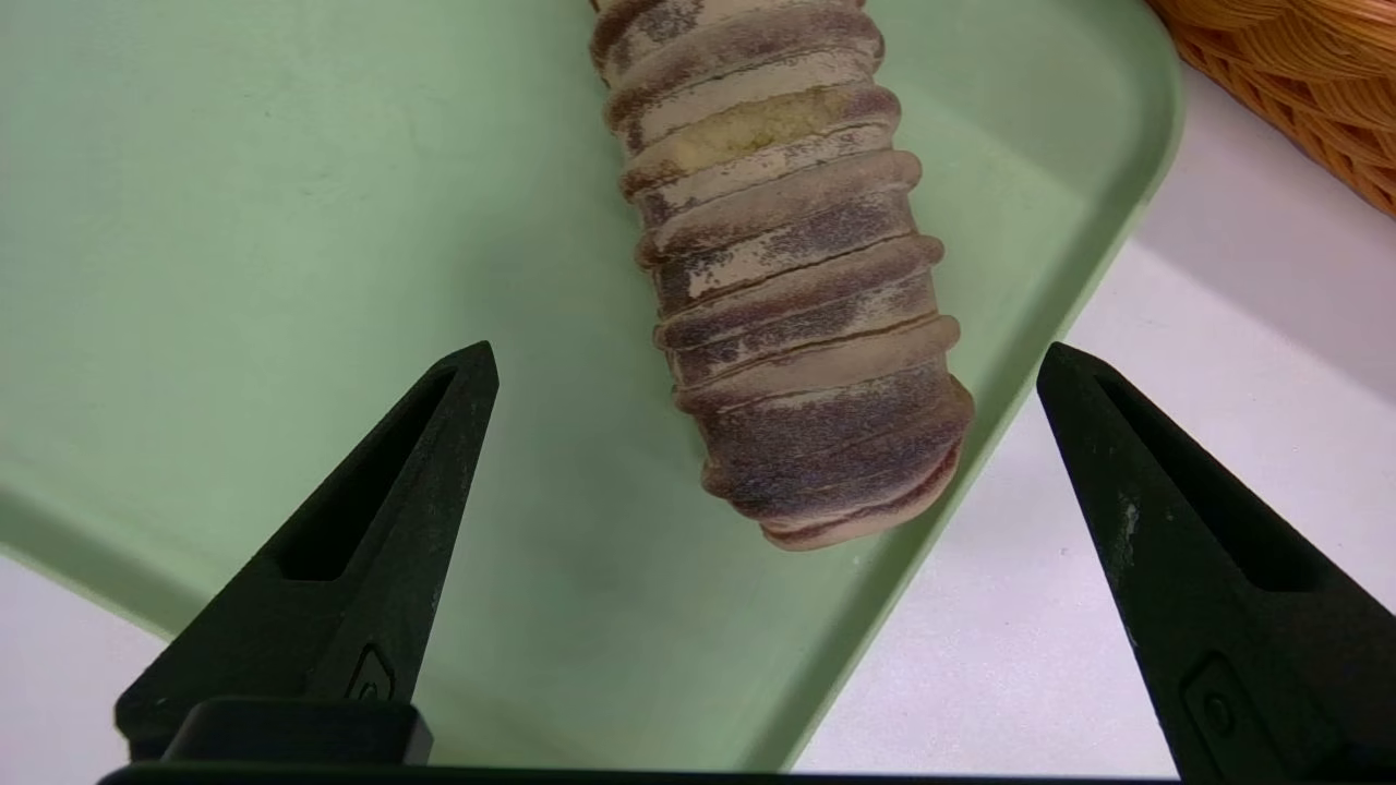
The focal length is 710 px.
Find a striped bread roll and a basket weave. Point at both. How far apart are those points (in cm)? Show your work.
Striped bread roll: pixel (807, 336), depth ≈ 15.1 cm
Basket weave: pixel (1296, 56), depth ≈ 15.7 cm
Gap across the image ≈ 12.7 cm
Depth gap = 15.7 − 15.1 = 0.6 cm
Distance = √(gap across the image² + depth gap²) = √(12.7² + 0.6²) = 12.7 cm
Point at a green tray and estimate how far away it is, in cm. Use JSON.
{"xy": [312, 203], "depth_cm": 18.4}
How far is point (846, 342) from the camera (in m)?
0.15
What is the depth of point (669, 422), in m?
0.19
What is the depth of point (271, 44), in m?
0.18
